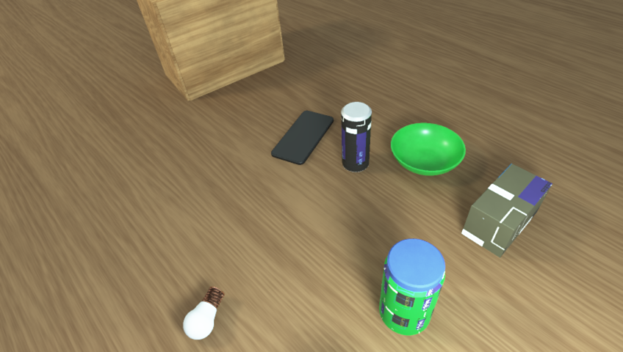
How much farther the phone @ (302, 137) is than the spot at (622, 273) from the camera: 0.250 m.
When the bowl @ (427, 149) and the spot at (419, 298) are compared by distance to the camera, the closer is the spot at (419, 298).
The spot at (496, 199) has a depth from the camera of 0.610 m.
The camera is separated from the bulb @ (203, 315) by 0.553 m.
